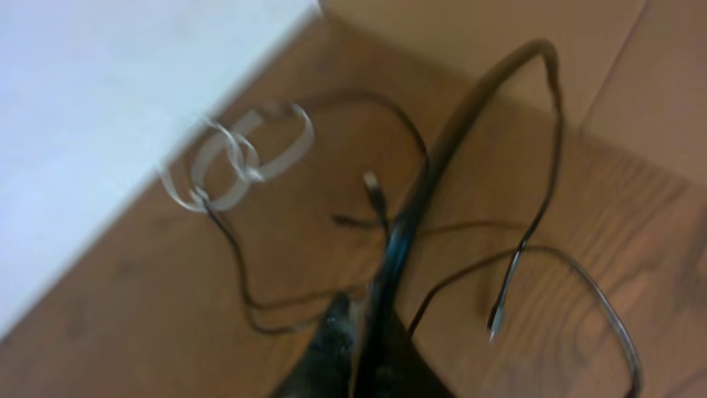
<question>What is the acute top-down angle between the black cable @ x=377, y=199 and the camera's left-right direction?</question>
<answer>73 deg</answer>
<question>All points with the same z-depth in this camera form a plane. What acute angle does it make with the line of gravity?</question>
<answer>62 deg</answer>
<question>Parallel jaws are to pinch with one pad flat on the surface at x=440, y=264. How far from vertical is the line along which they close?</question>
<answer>0 deg</answer>
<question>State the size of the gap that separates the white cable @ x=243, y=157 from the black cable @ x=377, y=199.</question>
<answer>3.6 in</answer>
